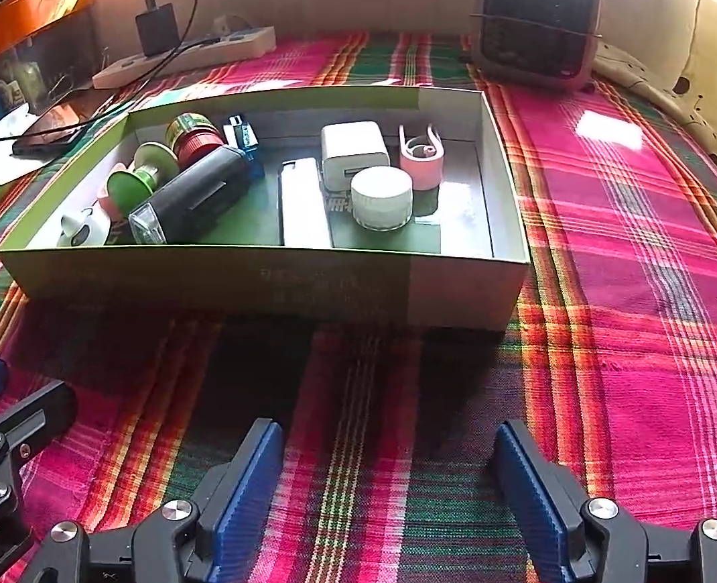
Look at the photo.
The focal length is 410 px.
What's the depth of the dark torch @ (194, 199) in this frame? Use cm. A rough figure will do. roughly 17 cm
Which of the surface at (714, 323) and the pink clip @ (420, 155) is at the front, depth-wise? the surface at (714, 323)
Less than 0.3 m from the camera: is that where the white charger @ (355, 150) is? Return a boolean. true
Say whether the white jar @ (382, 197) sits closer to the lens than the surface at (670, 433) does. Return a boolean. false
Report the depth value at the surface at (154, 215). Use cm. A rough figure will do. roughly 16 cm
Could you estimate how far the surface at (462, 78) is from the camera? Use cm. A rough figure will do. roughly 33 cm
